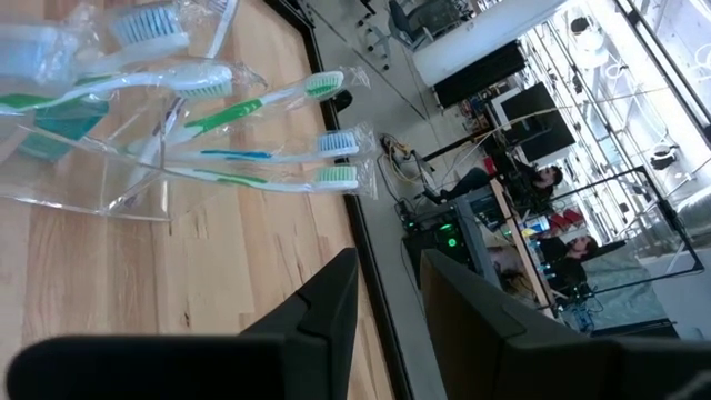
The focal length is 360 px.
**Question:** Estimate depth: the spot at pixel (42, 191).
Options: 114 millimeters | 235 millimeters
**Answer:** 235 millimeters

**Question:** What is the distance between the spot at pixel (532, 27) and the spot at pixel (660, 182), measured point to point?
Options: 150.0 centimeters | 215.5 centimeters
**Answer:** 215.5 centimeters

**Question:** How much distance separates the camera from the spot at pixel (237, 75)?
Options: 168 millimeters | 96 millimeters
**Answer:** 168 millimeters

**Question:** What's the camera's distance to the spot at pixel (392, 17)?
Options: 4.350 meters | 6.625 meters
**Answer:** 4.350 meters

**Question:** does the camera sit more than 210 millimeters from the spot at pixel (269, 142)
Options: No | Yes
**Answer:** Yes

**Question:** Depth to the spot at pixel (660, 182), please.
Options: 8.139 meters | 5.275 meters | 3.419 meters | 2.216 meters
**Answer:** 3.419 meters

